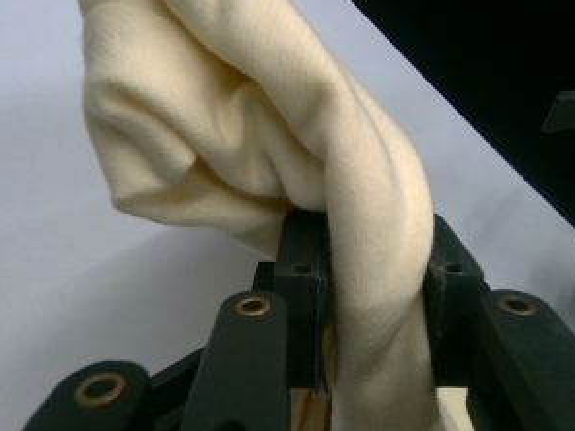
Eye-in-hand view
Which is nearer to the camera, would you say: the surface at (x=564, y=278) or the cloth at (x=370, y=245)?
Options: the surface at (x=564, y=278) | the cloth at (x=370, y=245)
the cloth at (x=370, y=245)
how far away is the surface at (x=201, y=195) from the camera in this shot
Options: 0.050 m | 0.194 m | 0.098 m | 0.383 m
0.098 m
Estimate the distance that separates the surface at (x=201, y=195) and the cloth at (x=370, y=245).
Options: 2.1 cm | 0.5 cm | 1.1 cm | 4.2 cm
4.2 cm
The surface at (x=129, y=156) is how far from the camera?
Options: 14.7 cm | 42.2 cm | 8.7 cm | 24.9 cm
8.7 cm
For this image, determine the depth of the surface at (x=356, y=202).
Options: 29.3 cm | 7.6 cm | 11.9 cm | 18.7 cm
7.6 cm
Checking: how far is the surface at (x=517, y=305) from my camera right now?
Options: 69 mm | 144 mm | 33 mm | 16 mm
69 mm
